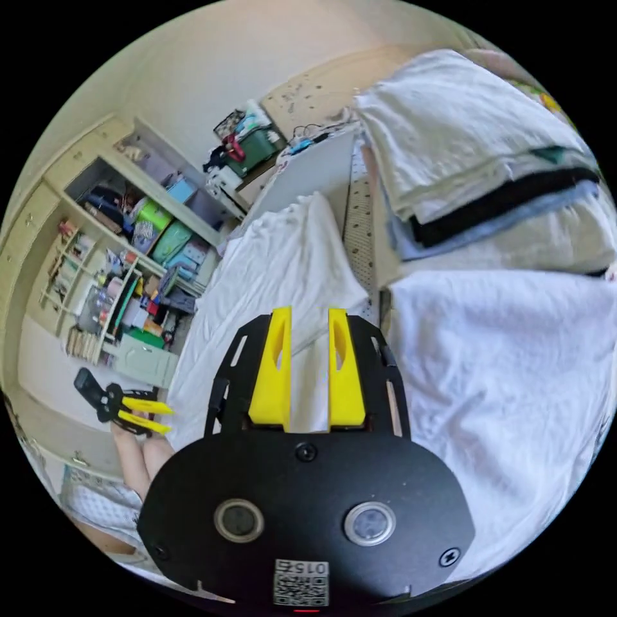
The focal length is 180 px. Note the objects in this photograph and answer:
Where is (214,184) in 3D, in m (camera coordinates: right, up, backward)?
(-1.206, 1.646, -1.757)

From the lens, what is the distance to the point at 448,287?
0.383 ft

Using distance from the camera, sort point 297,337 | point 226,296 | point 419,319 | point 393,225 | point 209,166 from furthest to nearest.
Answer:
point 209,166 → point 226,296 → point 297,337 → point 393,225 → point 419,319

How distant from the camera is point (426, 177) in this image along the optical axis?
0.148 metres

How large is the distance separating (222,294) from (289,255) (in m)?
0.318

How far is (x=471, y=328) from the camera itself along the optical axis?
10.9cm

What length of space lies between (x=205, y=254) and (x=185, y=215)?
2.379ft

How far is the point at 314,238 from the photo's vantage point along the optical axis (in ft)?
1.286

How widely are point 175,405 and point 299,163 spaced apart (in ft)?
4.841

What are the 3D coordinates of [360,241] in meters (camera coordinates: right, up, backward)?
(0.104, 0.157, -0.360)

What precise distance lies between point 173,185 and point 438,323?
363.5cm

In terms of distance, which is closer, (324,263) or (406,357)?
(406,357)

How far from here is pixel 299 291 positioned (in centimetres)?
36.7

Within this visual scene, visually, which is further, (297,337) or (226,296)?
(226,296)

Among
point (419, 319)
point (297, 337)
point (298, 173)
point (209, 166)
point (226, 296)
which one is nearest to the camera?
point (419, 319)

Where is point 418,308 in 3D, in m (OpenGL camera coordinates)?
(0.085, 0.006, -0.132)

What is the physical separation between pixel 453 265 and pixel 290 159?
1670 millimetres

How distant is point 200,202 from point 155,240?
44.24 inches

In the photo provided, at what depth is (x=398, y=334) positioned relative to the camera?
150 mm

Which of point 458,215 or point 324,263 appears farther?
point 324,263

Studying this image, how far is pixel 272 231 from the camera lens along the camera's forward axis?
59.5cm

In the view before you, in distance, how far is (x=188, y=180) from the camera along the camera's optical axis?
2148 millimetres

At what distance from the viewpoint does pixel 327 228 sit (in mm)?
383
